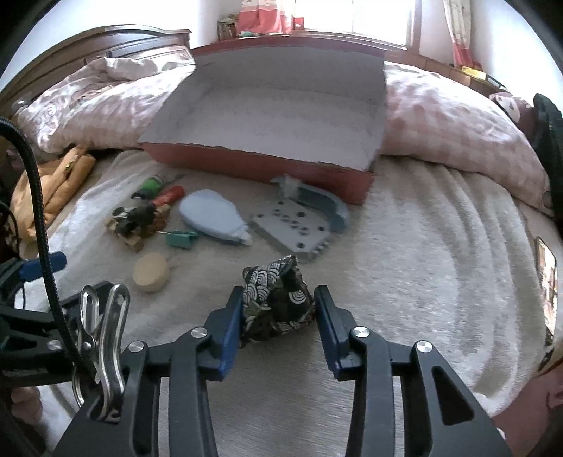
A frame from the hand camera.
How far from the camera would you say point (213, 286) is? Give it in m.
About 0.142 metres.

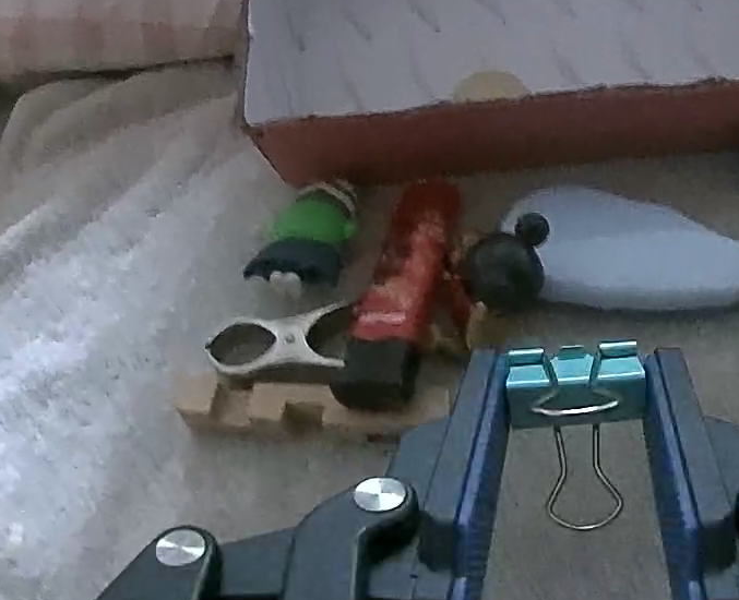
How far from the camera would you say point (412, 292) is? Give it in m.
About 0.179 metres.

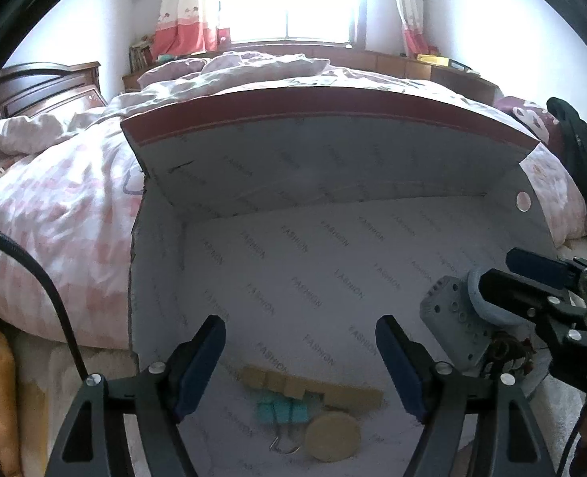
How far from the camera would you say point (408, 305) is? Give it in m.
About 0.138 metres.

